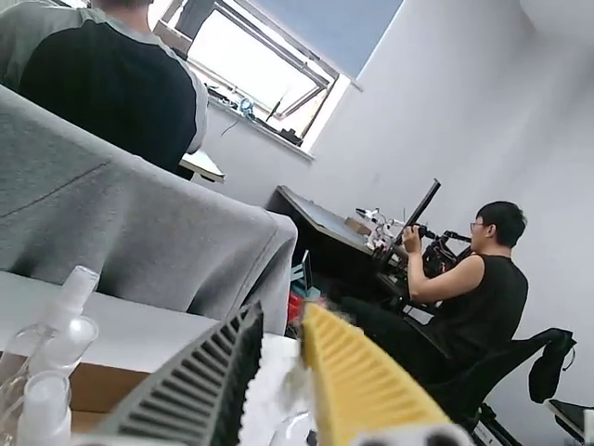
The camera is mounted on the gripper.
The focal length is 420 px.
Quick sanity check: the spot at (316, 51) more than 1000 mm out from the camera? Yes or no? yes
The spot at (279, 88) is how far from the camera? 245.3 cm
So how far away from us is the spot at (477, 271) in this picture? 146.8 cm
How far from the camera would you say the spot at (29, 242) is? 48.1 cm
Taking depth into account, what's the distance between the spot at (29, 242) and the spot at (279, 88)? 214.1 cm
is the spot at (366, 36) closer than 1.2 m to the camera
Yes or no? no
